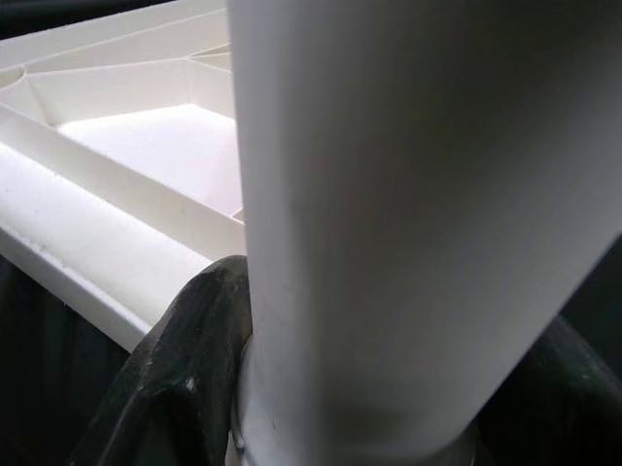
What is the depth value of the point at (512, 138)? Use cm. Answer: approximately 4.5 centimeters
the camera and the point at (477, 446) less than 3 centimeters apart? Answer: nope
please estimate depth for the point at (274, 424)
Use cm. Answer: approximately 6.3 centimeters
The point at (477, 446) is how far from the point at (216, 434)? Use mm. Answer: approximately 42 millimeters
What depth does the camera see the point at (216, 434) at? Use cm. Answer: approximately 6.2 centimeters
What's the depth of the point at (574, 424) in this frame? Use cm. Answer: approximately 5.6 centimeters
